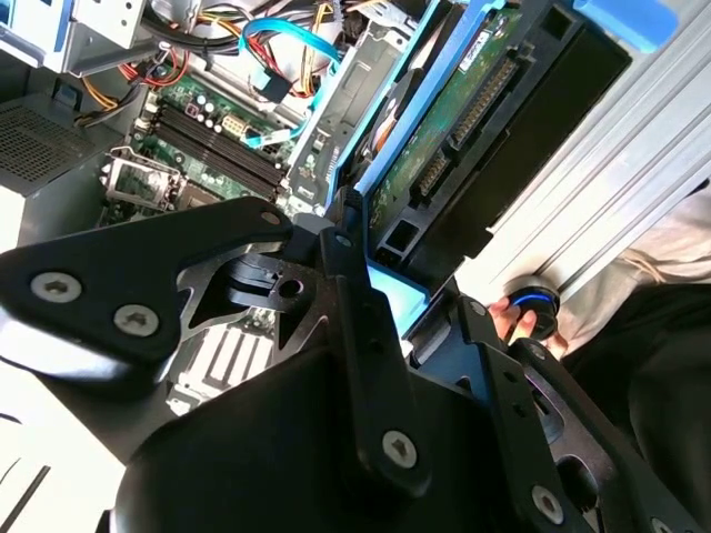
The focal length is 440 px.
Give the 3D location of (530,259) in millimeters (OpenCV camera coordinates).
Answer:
(204, -6, 506)

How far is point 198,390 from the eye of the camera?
1.536ft

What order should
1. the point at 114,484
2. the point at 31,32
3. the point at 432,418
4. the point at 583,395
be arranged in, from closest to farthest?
the point at 114,484
the point at 432,418
the point at 583,395
the point at 31,32

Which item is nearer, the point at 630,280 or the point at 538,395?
the point at 538,395

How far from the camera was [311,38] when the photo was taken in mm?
292

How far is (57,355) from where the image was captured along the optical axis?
0.204 ft

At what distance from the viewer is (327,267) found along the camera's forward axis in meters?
0.104

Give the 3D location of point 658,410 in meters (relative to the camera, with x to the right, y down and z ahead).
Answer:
(0.445, 0.214, 0.636)

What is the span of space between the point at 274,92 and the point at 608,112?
1.132 feet

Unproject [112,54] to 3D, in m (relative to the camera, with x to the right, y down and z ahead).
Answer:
(-0.174, -0.151, 0.314)

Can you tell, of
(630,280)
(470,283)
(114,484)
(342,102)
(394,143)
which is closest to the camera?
(114,484)

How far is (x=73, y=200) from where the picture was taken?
0.407 m

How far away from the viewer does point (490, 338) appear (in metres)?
0.120

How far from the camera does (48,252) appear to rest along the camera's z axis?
0.071 metres

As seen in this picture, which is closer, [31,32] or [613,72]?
[613,72]

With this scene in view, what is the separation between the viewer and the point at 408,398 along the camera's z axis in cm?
7.5

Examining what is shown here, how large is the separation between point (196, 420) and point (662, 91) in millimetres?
492

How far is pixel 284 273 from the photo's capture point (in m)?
0.114

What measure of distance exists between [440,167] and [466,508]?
0.265 ft

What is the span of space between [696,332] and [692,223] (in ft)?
0.565

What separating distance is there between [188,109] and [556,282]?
44.4 cm

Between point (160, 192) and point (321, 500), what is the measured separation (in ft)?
1.515
